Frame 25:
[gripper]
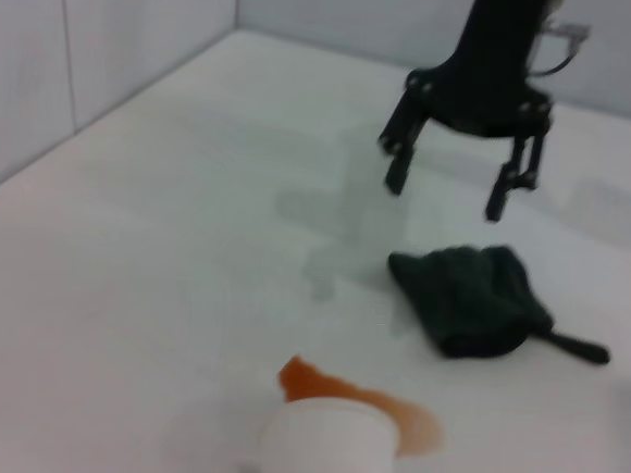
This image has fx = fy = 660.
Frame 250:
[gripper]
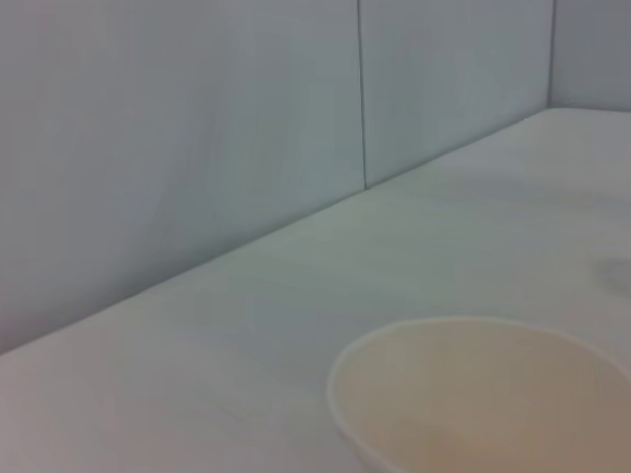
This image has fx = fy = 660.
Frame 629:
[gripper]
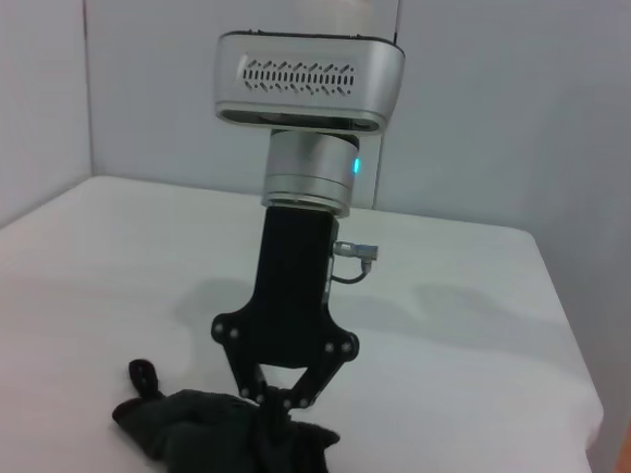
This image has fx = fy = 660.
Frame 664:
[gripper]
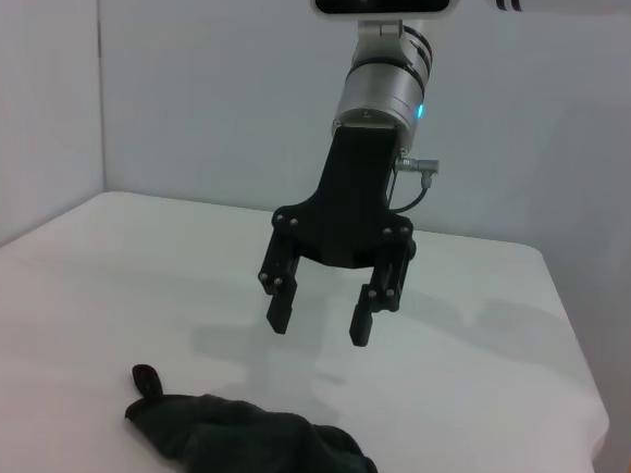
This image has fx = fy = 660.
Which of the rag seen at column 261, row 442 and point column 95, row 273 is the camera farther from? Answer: Of the rag seen at column 261, row 442 and point column 95, row 273, the more distant from the viewpoint is point column 95, row 273.
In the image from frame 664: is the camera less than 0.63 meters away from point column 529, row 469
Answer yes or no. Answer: Yes.
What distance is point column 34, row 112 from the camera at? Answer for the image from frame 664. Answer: The range from the camera to point column 34, row 112 is 0.741 meters.
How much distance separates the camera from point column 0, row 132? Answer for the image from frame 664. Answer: In camera coordinates, point column 0, row 132 has a depth of 0.690 meters.
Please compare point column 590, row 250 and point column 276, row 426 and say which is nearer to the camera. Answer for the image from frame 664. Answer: The nearer to the camera, of point column 590, row 250 and point column 276, row 426, is point column 276, row 426.
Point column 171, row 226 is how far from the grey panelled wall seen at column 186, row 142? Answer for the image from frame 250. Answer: The straight-line distance between the grey panelled wall seen at column 186, row 142 and point column 171, row 226 is 0.057 meters.
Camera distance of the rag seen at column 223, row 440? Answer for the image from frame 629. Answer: In camera coordinates, the rag seen at column 223, row 440 has a depth of 0.397 meters.
